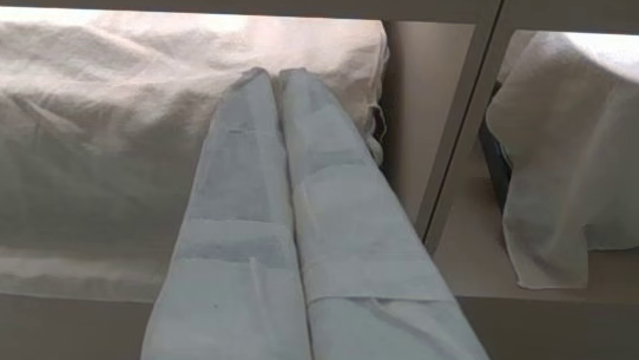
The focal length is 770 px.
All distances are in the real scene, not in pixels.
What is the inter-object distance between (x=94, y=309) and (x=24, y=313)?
0.304 ft

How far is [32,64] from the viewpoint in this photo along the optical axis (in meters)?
0.863

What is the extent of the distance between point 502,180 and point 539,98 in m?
0.142

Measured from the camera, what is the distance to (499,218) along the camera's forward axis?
40.88 inches

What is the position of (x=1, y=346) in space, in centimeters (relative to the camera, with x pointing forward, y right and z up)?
(100.0, -43.1, -22.6)

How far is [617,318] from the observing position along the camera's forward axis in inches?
39.36

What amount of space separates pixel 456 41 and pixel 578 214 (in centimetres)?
34.8

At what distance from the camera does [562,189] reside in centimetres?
95.3

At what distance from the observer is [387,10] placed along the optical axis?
2.084 feet

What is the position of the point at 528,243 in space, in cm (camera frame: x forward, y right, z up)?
(99.1, 25.0, -7.7)

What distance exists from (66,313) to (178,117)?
0.984ft

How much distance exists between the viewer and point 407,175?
34.33 inches

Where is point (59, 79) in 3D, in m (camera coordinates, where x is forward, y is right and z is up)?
(0.861, -0.305, 0.117)

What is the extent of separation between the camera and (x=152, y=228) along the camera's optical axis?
90.7 centimetres

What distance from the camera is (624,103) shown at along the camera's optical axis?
0.882 metres

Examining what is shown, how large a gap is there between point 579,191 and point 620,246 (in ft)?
0.382

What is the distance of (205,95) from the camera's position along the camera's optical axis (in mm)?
848
